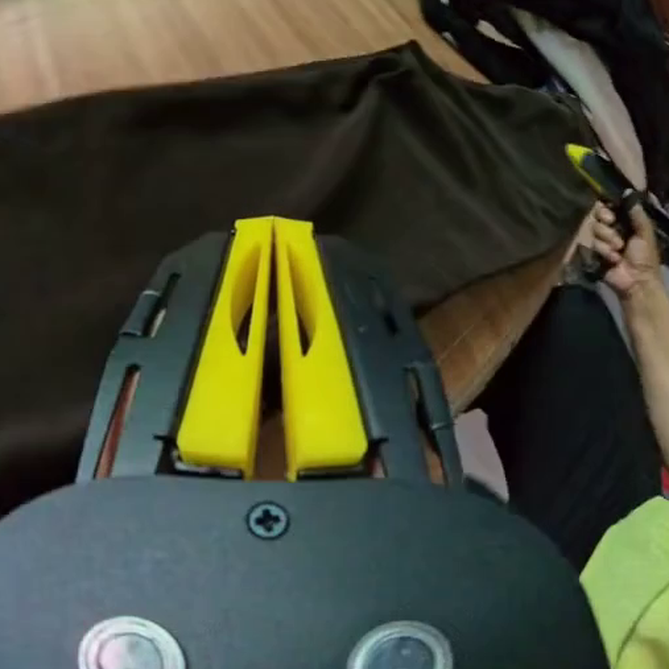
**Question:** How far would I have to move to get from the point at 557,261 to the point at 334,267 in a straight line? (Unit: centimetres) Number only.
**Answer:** 47.1

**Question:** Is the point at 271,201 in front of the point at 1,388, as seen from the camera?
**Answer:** no

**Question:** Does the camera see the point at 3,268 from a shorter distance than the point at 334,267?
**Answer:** no

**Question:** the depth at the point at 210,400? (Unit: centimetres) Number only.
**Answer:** 7.3

